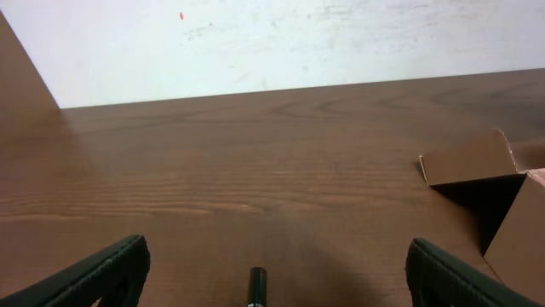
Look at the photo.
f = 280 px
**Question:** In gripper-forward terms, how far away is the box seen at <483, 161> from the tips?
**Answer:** 134 mm.

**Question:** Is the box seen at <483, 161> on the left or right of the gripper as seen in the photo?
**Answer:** Right.

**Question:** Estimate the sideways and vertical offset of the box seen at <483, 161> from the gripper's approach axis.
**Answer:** Right 176 mm / down 35 mm.

